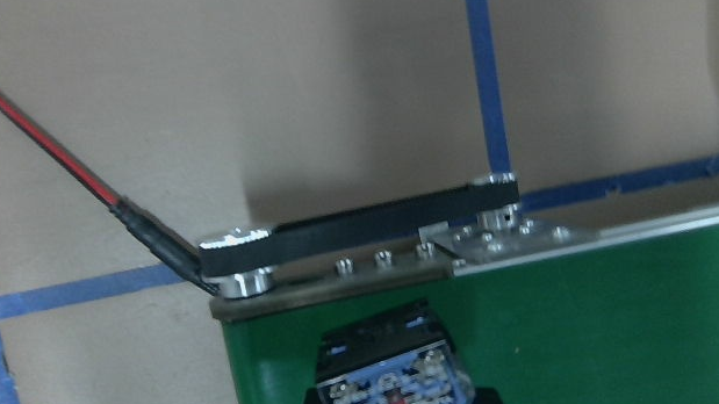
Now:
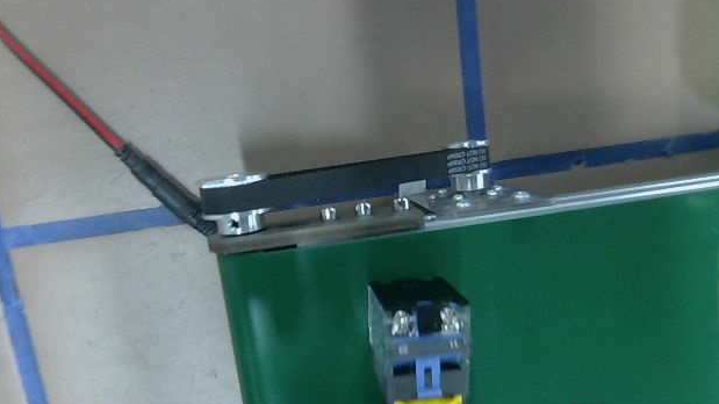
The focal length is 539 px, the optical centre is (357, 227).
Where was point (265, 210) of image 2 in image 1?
[273, 268]
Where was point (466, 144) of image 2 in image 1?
[491, 179]
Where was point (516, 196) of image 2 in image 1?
[553, 234]
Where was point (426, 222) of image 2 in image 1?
[455, 269]
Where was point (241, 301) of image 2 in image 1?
[249, 369]
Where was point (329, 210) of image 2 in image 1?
[344, 263]
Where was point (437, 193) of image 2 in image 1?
[462, 232]
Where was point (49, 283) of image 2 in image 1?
[42, 355]
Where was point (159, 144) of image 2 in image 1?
[157, 197]
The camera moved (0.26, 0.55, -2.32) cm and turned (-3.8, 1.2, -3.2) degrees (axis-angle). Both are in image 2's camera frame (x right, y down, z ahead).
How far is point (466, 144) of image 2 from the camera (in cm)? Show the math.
Same point in image 1: (491, 179)
Lens distortion: small
With the camera's turn undone = (491, 179) rotated by (3.8, -1.2, 3.2) degrees = (484, 150)
Parallax in x = 484 - 466 = 18 px
Pixels from centre = 484 - 357 = 127 px
Depth = (focal length * move right - pixels from centre * move ahead) / parallax = (539 * 0.26 - 127 * (-2.32)) / 18 = (140.14 - (-294.64)) / 18 = 434.78 / 18 = 24.2 cm
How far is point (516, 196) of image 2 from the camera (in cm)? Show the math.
Same point in image 1: (553, 234)
Lens distortion: small
With the camera's turn undone = (553, 234) rotated by (3.8, -1.2, 3.2) degrees = (541, 209)
Parallax in x = 541 - 516 = 25 px
Pixels from centre = 541 - 357 = 184 px
Depth = (focal length * move right - pixels from centre * move ahead) / parallax = (539 * 0.26 - 184 * (-2.32)) / 25 = (140.14 - (-426.88)) / 25 = 567.02 / 25 = 22.7 cm
